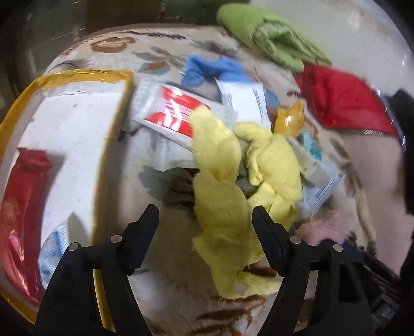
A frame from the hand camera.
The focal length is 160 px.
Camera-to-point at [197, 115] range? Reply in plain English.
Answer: The point at [197, 115] is at a depth of 0.150 m.
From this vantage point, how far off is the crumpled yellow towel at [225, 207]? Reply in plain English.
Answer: The crumpled yellow towel at [225, 207] lies at roughly 0.120 m from the camera.
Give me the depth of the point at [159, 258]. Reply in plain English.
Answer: The point at [159, 258] has a depth from the camera of 0.118 m.
